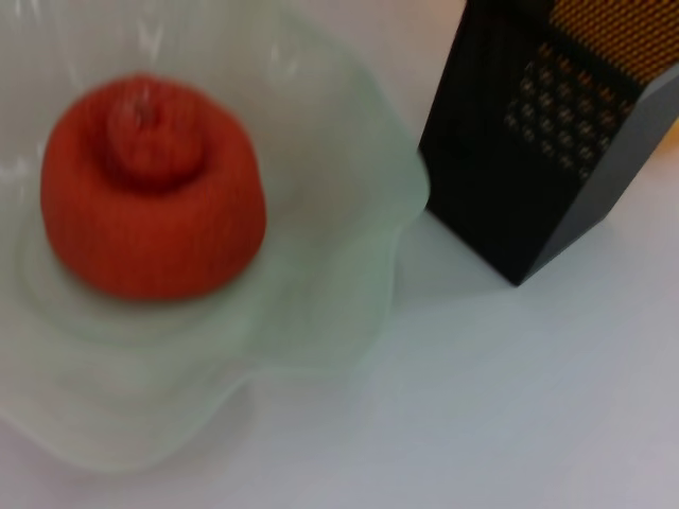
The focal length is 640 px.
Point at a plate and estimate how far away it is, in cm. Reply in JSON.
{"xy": [318, 308], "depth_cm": 24.1}
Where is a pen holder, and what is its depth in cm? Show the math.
Location: (530, 160)
Opposite edges: (420, 142), (658, 142)
Apparent size = 658 - 420 = 238 px
Real size ≈ 9.2 cm
Depth = focal length * real size / apparent size = 640 * 9.2 / 238 = 24.7 cm
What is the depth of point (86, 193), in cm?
22.5
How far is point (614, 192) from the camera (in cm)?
27.6
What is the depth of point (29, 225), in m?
0.27
